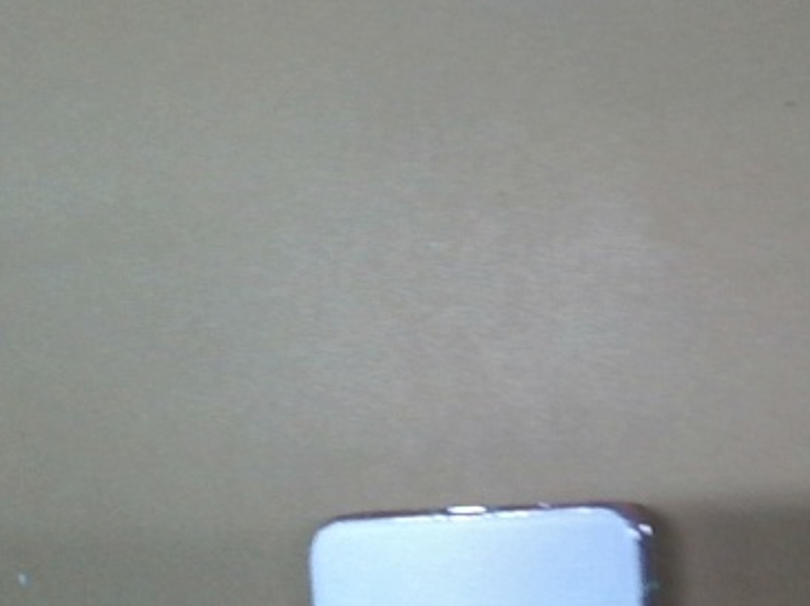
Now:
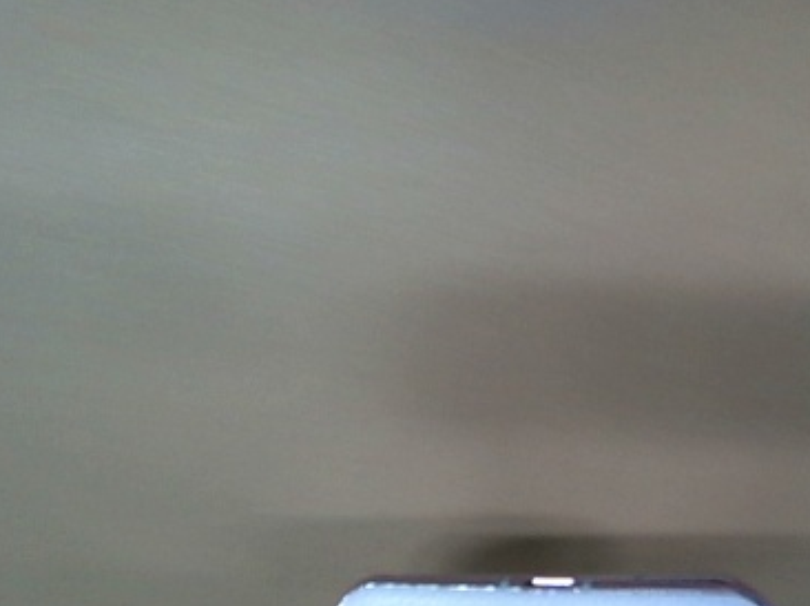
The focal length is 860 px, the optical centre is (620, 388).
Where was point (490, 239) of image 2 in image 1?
out of view
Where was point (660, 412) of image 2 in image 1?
out of view
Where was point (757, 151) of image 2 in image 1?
out of view
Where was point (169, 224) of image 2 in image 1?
out of view
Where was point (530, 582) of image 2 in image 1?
moved
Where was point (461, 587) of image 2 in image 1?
moved
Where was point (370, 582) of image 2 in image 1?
moved
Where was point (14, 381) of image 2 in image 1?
out of view
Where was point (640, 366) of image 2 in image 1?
out of view
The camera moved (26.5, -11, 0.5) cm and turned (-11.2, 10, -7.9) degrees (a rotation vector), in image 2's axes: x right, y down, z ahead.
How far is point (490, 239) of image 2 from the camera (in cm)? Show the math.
Same point in image 1: out of view, so can't triangulate
Estimated depth ~ 17.5 cm
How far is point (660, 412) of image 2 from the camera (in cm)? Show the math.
Same point in image 1: out of view, so can't triangulate
Estimated depth ~ 18.1 cm
